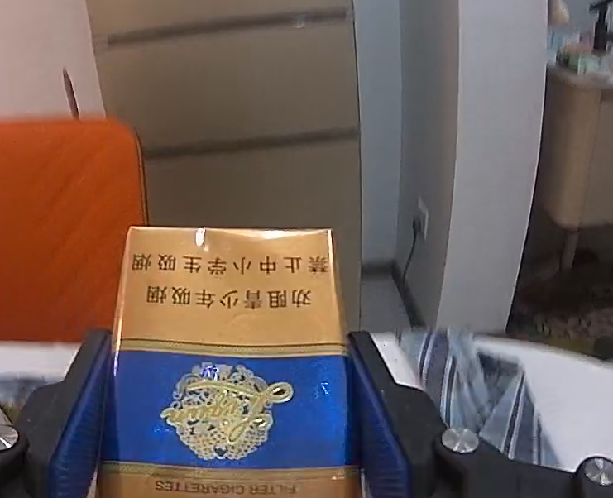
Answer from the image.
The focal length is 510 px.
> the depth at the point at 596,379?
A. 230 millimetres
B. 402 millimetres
B
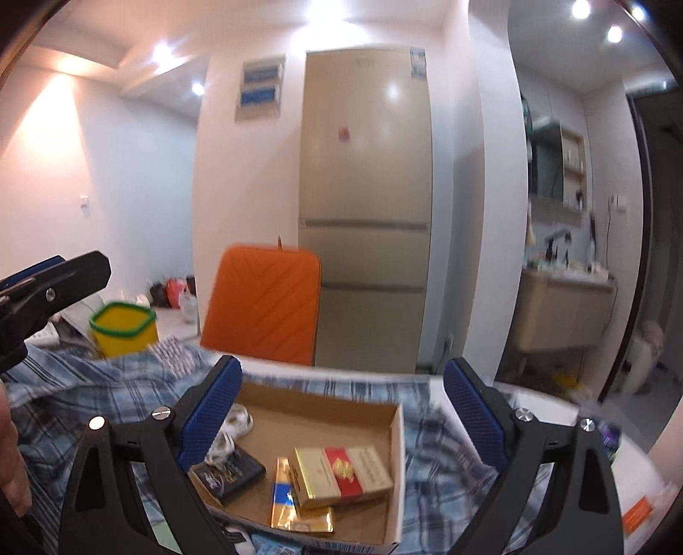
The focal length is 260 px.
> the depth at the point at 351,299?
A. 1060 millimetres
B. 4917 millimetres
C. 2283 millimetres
A
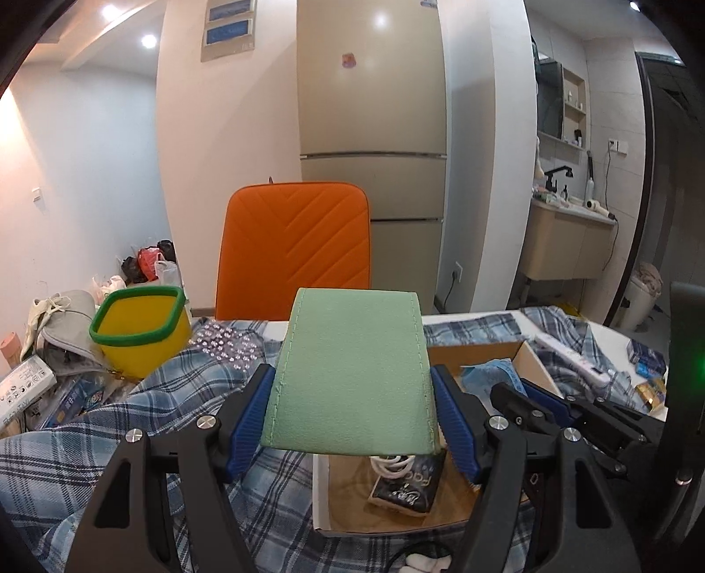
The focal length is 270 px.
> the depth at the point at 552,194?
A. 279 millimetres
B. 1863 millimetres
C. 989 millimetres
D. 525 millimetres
C
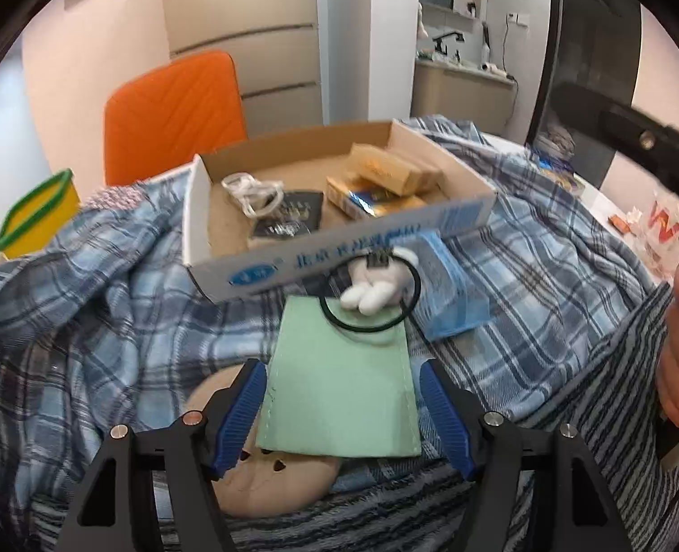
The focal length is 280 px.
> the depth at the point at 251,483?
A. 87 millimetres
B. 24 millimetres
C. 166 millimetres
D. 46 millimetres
A
